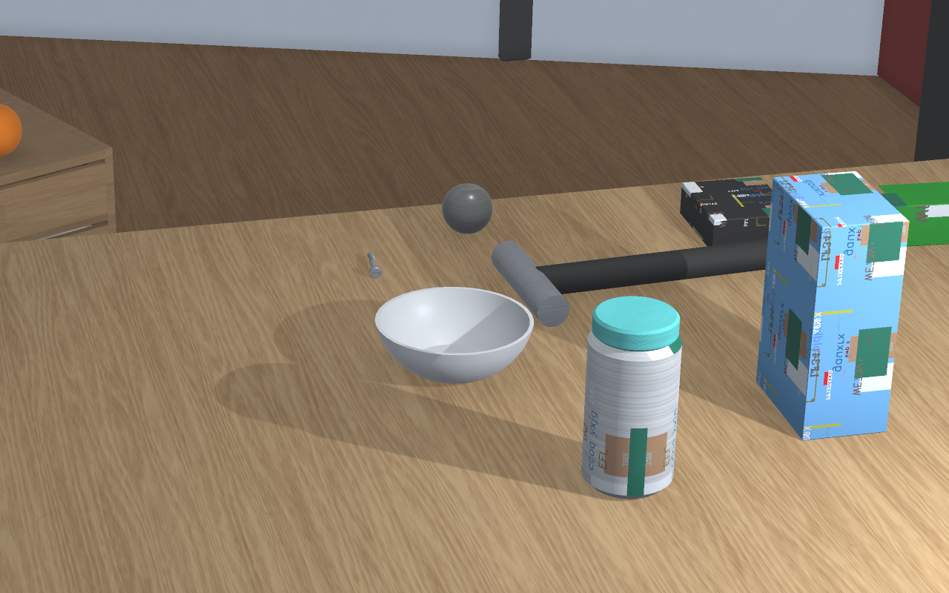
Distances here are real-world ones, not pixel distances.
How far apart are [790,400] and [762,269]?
0.261 m

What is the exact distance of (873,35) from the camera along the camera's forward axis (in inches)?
202.03

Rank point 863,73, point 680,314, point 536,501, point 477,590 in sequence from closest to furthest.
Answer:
point 477,590
point 536,501
point 680,314
point 863,73

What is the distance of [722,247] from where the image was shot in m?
1.882

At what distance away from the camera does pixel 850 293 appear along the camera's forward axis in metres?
1.596

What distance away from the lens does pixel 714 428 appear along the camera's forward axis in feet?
5.422

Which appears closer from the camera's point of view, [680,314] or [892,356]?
[892,356]

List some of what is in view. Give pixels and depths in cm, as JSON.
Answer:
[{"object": "hammer", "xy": [616, 272], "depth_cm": 184.9}, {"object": "jar", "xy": [631, 397], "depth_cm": 151.9}]

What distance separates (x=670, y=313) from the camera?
1.529 m

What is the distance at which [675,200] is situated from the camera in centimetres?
203.7

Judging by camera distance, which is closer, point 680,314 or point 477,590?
point 477,590

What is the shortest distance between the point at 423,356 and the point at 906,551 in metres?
0.376

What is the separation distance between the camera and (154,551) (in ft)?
4.864

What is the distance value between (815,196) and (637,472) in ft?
0.786

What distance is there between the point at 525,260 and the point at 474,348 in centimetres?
12.4

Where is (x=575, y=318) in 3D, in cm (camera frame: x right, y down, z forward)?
(7.9, 1.7, 181.3)

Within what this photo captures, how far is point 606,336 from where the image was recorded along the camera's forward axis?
1.513m

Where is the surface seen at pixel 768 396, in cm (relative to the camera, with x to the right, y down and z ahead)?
(21.5, 7.4, 169.6)
